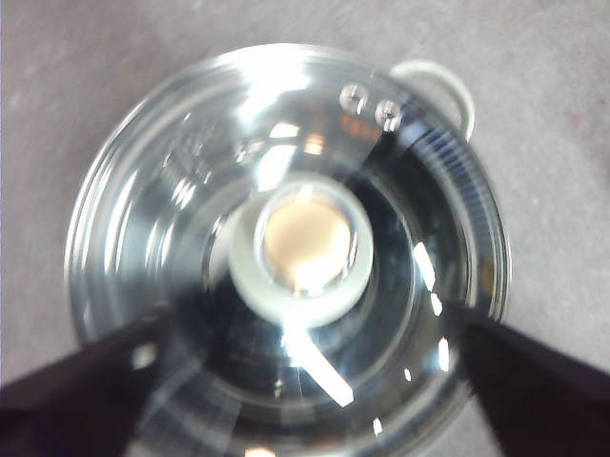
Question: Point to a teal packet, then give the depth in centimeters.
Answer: not in this picture

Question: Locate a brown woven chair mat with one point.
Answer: not in view

Question: Do you have the lid in sight?
Answer: yes

